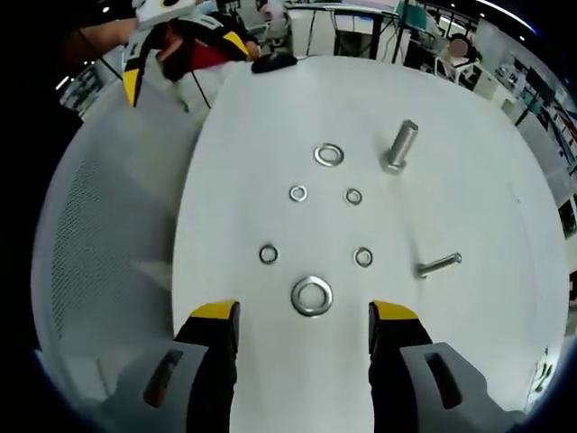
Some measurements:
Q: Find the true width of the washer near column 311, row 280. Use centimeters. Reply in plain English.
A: Somewhere near 3.4 cm.
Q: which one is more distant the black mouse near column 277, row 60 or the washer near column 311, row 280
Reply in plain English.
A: The black mouse is the farther one.
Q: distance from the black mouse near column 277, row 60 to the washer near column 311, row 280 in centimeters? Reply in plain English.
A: Just about 44.0 cm.
